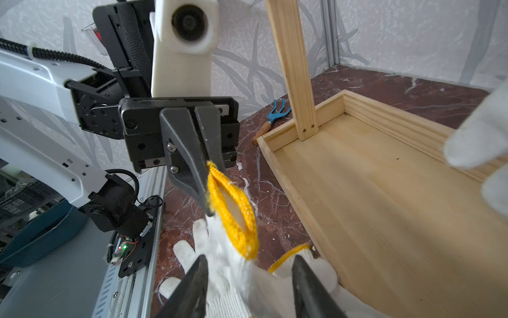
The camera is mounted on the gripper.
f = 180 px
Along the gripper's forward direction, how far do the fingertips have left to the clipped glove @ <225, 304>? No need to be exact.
Roughly 8 centimeters ahead of the tips.
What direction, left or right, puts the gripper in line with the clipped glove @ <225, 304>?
That's left.
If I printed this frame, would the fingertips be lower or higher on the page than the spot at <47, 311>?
The fingertips are higher in the frame.
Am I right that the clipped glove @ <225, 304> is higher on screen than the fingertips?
No.
